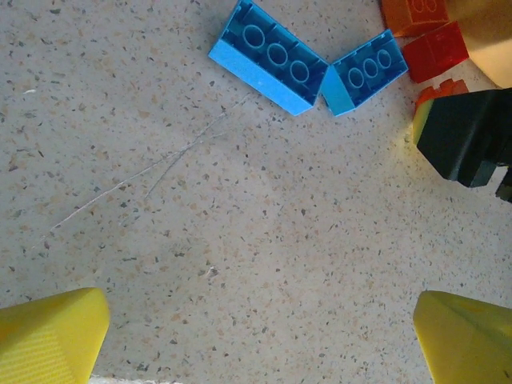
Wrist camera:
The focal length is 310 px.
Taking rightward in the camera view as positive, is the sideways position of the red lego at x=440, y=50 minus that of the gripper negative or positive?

positive

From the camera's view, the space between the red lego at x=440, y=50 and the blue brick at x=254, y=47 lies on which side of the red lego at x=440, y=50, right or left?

left

